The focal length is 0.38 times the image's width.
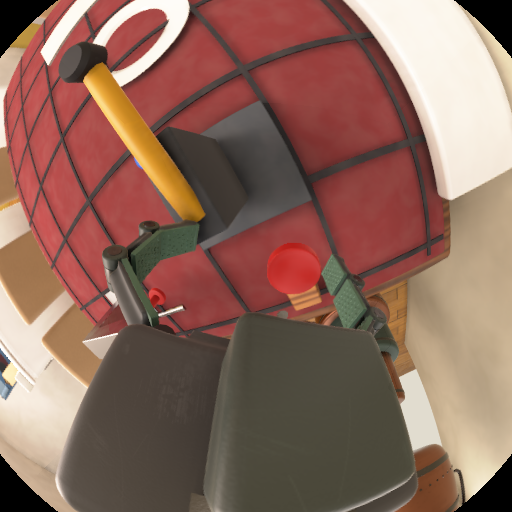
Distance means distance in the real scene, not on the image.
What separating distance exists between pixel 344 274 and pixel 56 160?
649mm

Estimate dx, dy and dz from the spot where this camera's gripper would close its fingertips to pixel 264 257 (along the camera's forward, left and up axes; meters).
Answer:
(0.163, -0.011, -0.012)

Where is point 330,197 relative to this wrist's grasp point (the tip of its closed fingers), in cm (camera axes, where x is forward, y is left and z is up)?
(10.3, -11.1, 8.0)

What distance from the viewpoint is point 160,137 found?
4.80 inches

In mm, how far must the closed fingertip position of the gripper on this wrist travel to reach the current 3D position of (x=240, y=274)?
192

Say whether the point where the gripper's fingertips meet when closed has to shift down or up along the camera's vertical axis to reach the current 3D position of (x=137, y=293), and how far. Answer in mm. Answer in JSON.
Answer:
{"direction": "down", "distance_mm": 26}

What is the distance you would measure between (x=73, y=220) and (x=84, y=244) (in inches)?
2.83

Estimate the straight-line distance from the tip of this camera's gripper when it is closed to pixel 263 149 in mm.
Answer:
147

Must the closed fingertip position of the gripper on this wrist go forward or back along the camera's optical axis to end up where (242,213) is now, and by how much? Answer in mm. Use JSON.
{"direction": "forward", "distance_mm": 108}

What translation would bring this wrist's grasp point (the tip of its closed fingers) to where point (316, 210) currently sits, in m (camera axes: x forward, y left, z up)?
(0.110, -0.089, 0.060)

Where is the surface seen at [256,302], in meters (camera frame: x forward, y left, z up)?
(0.384, -0.001, -0.093)

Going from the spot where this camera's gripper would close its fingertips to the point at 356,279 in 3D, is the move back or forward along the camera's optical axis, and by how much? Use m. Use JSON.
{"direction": "back", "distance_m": 0.031}

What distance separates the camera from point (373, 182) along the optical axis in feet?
0.83

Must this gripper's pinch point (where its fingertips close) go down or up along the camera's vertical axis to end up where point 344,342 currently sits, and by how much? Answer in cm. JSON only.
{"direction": "down", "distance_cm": 2.6}

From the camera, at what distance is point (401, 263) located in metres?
0.31

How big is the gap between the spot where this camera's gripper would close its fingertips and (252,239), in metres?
0.15

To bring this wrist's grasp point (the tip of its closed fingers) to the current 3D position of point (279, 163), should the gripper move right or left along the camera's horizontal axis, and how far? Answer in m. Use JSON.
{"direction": "right", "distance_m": 0.028}

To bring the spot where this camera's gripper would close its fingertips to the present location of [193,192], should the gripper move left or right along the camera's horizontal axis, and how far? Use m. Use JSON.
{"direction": "left", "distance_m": 0.052}

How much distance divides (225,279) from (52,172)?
0.56 m

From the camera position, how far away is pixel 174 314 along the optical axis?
0.43 meters
